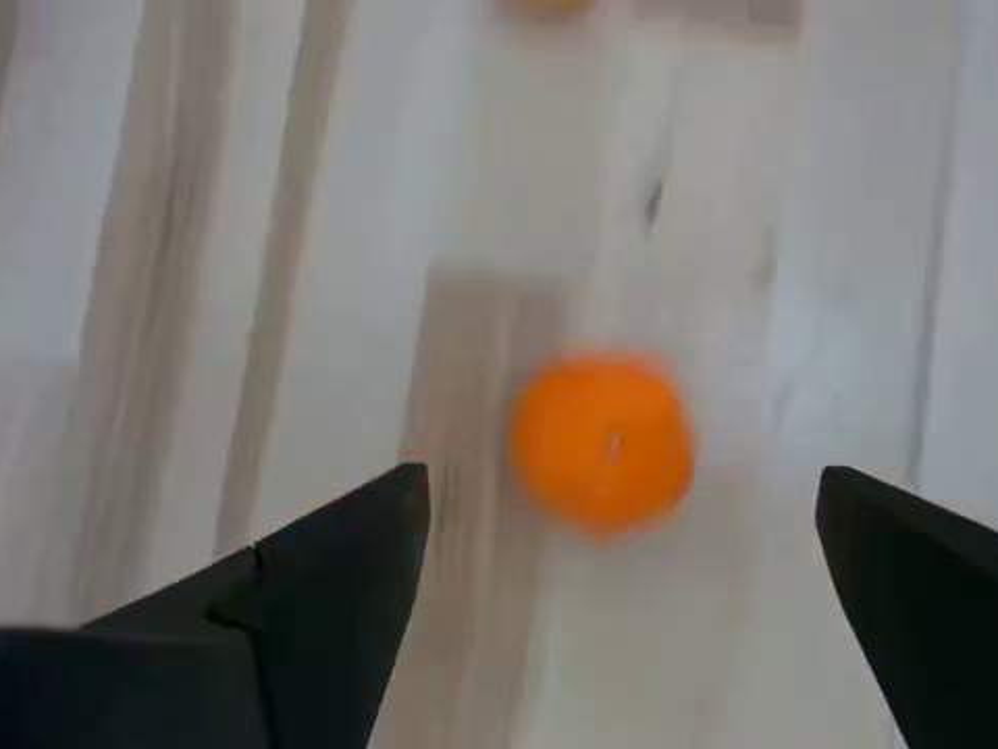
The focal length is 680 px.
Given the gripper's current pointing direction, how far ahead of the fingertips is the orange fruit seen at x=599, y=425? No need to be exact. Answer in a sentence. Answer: That'd be 3 cm.
